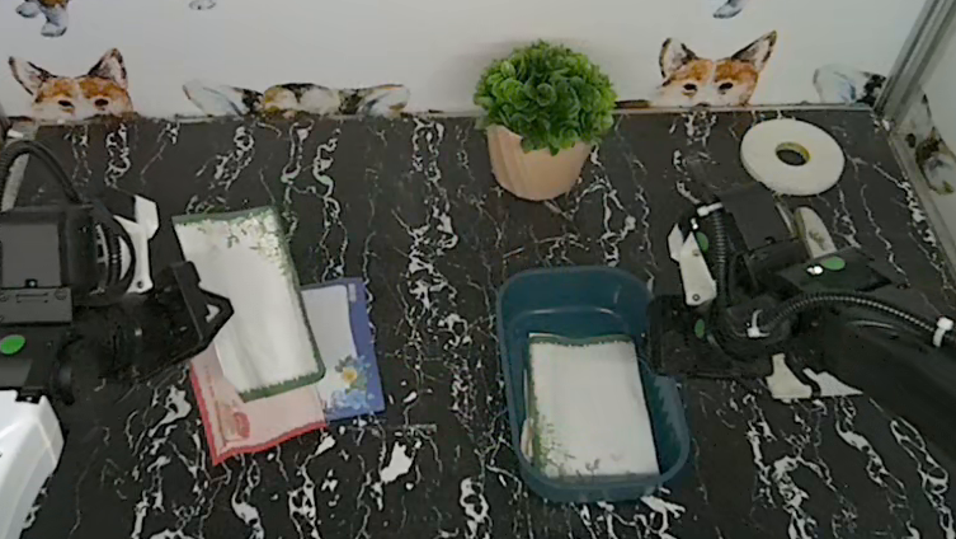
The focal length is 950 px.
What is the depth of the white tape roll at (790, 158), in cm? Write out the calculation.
Actual size ≈ 13.3 cm
Edge pixels: (738, 158), (843, 158)
Apparent size = 843 − 738 = 105 px
Depth = focal length × actual size / apparent size = 950 × 13.3 / 105 = 120.3 cm
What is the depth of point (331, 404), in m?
0.975
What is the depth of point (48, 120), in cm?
126.8
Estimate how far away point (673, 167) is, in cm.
119.0
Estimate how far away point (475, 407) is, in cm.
97.6
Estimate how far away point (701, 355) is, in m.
0.776
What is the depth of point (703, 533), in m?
0.893
